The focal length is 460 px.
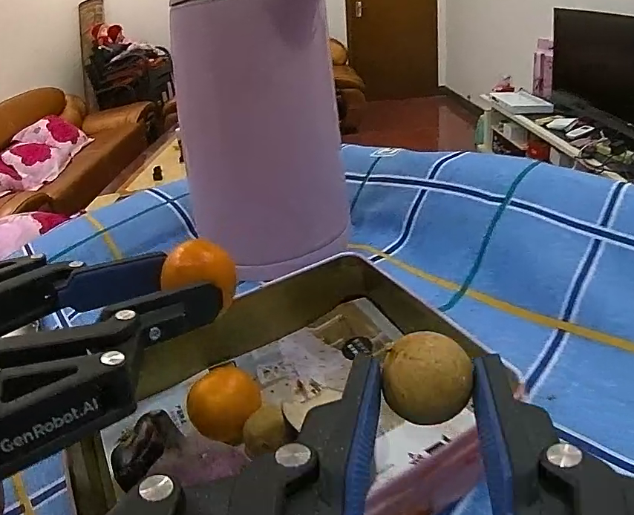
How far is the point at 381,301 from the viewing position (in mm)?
281

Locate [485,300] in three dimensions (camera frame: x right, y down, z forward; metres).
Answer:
(0.114, 0.030, 0.294)

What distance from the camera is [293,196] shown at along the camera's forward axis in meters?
0.339

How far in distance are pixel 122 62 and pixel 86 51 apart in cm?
61.0

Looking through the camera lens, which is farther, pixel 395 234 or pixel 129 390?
pixel 395 234

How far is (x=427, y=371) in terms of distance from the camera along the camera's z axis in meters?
0.107

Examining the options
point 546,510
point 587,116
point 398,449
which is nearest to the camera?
point 546,510

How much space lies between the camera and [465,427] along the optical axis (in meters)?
0.210

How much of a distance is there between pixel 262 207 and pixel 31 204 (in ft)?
6.655

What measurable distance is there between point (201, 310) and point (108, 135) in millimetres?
3167

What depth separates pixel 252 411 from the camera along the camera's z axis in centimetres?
21.8

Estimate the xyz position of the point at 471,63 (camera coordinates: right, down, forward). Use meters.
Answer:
(1.188, -1.587, 3.302)

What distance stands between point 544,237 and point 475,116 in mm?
3461

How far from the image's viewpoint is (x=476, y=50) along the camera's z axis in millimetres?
3115

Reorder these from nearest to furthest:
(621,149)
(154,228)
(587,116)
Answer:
1. (154,228)
2. (621,149)
3. (587,116)

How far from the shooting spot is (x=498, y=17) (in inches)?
103.98

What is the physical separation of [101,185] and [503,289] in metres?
2.566

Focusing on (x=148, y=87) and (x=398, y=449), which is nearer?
(x=398, y=449)

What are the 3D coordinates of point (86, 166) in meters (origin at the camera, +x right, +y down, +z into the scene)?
(-1.326, -0.487, 2.305)

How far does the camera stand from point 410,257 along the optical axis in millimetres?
354

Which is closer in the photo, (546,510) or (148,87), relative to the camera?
(546,510)

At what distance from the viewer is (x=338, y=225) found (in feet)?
1.240

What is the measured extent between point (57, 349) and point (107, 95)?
4190mm
